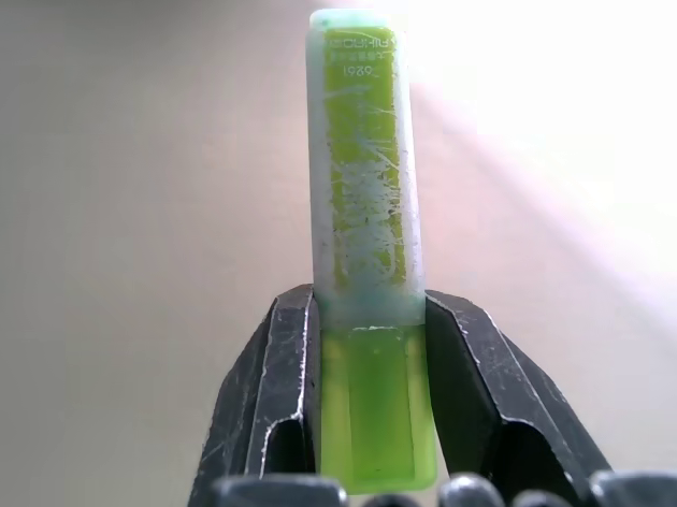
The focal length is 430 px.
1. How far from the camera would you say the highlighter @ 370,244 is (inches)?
Depth: 3.5 inches.
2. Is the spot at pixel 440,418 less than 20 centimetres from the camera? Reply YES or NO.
YES.
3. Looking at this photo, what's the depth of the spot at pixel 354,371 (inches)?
3.4 inches or so.
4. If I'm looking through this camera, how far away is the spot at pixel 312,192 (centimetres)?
It's 9.5 centimetres away.
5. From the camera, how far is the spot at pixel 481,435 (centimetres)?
About 6.1 centimetres from the camera.
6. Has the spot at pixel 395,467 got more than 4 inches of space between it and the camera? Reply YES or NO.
NO.
